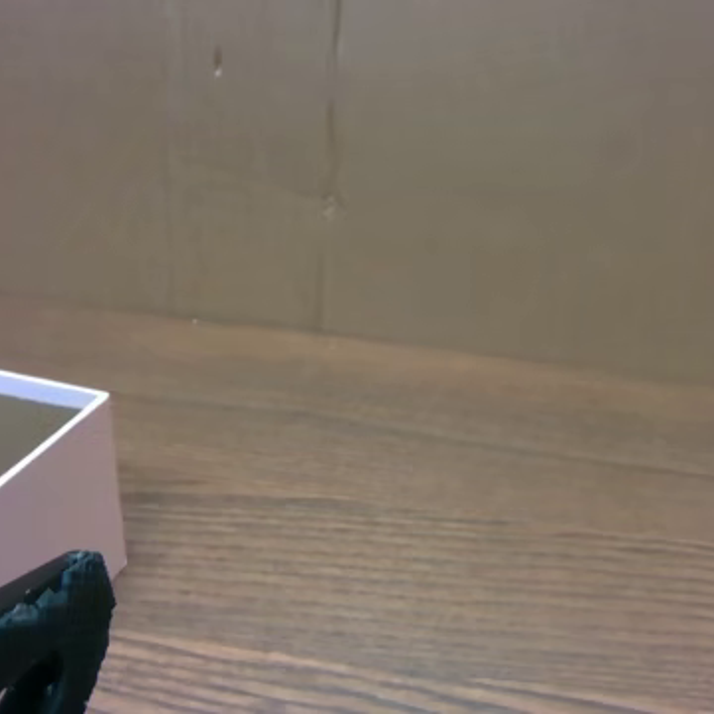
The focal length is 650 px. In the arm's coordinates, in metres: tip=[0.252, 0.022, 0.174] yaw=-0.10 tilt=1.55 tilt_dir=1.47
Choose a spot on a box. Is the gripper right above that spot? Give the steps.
Box: pixel (4, 435)
Spot straight below the gripper: below the image
Gap right in the image ~ -0.190 m
Gap up in the image ~ 0.197 m
Image right, in the arm's axes = (cos(yaw), sin(yaw)) = (cos(-0.10), sin(-0.10)) = (0.995, -0.100)
Image up, in the arm's axes = (-sin(yaw), cos(yaw)) = (0.100, 0.995)
Move = gap right * image right + gap up * image up = -0.190 * (0.995, -0.100) + 0.197 * (0.100, 0.995) = (-0.169, 0.215) m
Goal = tip + move = (0.252, 0.022) + (-0.169, 0.215) = (0.083, 0.237) m
Length of the move = sqrt((-0.169)**2 + 0.215**2) = 0.273 m
Lined up (within 0.02 m)? 0.273 >= 0.02, so no
